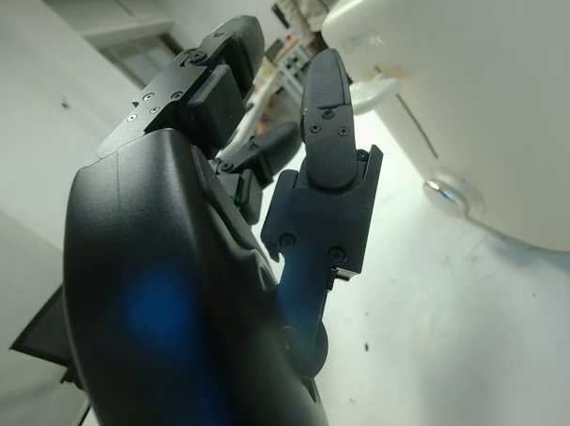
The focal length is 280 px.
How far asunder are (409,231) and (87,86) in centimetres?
225.0

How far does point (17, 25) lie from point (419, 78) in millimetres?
2385

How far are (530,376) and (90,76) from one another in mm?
2403

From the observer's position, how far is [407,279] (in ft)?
0.526

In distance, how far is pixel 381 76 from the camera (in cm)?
10.9

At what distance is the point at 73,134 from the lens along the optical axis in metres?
1.570

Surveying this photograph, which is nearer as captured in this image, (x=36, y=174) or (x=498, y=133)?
(x=498, y=133)

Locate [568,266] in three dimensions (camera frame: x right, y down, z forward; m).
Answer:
(0.111, 0.021, 0.109)

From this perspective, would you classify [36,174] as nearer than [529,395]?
No

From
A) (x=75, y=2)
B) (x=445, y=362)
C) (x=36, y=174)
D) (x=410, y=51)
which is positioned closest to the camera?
(x=410, y=51)

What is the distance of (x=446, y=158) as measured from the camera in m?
0.119

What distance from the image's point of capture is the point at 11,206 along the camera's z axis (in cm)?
122.4

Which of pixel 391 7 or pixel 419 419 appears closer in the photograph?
pixel 391 7

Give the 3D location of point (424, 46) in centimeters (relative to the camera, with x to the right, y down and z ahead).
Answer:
(4.2, -5.1, 8.4)

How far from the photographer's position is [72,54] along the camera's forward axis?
5.691ft

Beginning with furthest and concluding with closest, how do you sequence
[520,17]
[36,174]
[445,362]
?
[36,174], [445,362], [520,17]

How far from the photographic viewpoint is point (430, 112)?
104mm

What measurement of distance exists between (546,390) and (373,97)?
0.376 ft

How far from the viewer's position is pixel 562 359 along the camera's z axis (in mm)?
93

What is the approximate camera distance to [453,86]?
8.8cm

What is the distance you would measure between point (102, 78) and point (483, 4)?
240.3 cm

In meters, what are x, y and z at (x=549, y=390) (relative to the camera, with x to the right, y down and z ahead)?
(0.086, 0.058, 0.090)
